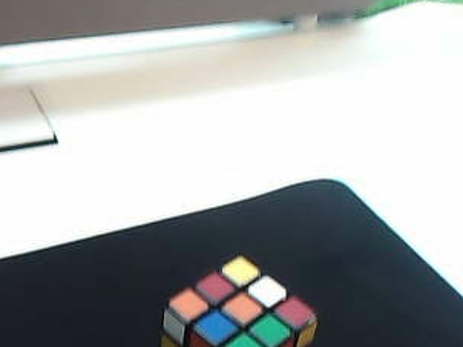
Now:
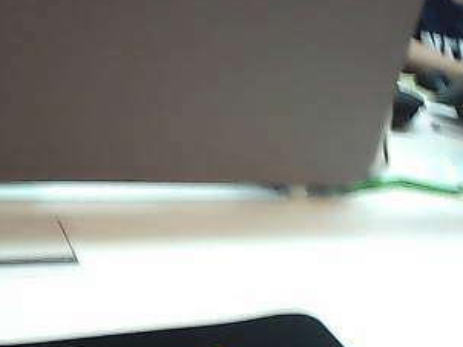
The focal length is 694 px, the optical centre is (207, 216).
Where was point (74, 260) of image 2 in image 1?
[52, 139]
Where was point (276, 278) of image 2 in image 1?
[293, 137]
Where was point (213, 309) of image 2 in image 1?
[224, 186]
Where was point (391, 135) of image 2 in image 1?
out of view
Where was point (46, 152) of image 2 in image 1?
[2, 8]
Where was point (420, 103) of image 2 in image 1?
out of view
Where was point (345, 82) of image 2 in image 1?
out of view
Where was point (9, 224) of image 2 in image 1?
out of view
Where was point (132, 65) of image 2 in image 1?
out of view
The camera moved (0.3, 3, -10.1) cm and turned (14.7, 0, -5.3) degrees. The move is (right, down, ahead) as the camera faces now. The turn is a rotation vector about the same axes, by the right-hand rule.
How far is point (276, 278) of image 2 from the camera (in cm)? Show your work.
In image 1: (293, 137)
Lens distortion: small
Corrected for the turn = (293, 137) rotated by (-14.7, 0, 5.3) degrees = (292, 324)
Parallax in y = 324 - 278 = 46 px
Pixels from centre = 324 - 216 = 108 px
Depth = (focal length * move down - pixels from centre * move ahead) / parallax = (694 * 3 - 108 * (-10.1)) / 46 = (2082 - (-1090.8)) / 46 = 3172.8 / 46 = 69.0 cm
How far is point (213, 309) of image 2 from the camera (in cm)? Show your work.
In image 1: (224, 186)
Lens distortion: small
Corrected for the turn = (224, 186) rotated by (-14.7, 0, 5.3) degrees = (219, 368)
Parallax in y = 368 - 309 = 59 px
Pixels from centre = 368 - 216 = 152 px
Depth = (focal length * move down - pixels from centre * move ahead) / parallax = (694 * 3 - 152 * (-10.1)) / 59 = (2082 - (-1535.2)) / 59 = 3617.2 / 59 = 61.3 cm
